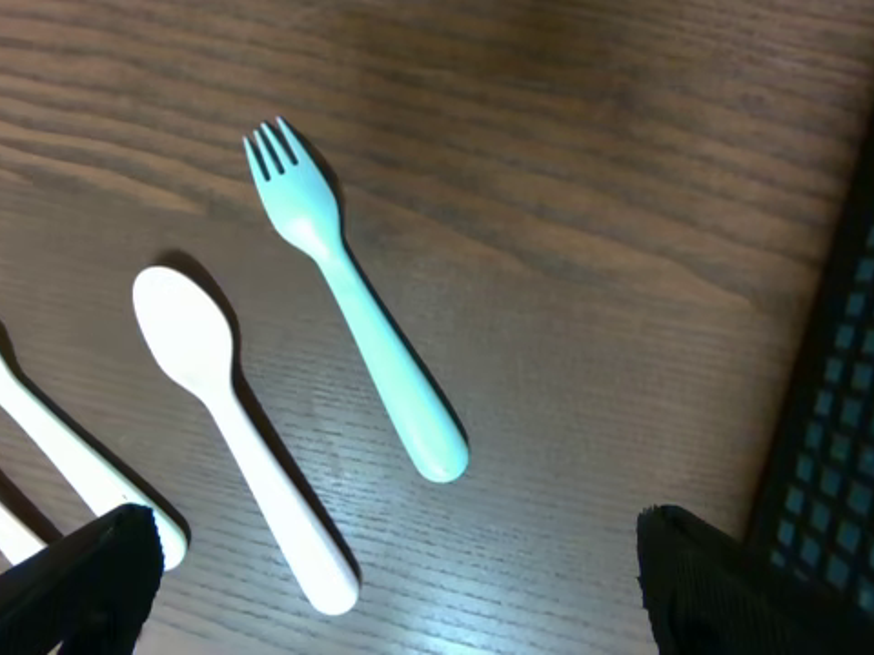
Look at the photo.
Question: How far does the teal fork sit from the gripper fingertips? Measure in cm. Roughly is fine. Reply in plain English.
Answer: Looks like 15 cm.

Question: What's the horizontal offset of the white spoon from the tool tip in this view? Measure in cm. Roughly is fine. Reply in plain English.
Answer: From here, 6 cm left.

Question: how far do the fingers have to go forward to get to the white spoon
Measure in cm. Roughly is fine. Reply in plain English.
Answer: I'd say 13 cm.

